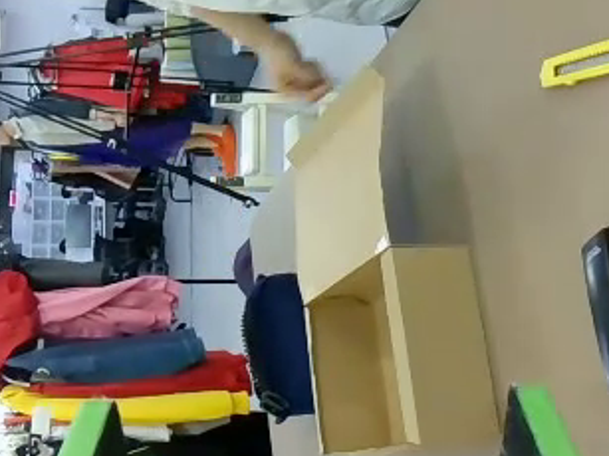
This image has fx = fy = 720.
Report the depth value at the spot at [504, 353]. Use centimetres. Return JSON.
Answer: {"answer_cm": 61.7}
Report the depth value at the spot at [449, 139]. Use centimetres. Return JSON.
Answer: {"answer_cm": 70.9}
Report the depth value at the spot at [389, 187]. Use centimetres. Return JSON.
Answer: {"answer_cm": 83.3}
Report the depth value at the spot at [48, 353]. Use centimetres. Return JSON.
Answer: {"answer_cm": 216.5}
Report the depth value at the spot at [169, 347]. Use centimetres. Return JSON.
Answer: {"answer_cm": 223.6}
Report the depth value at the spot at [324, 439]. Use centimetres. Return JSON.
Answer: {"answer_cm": 79.7}
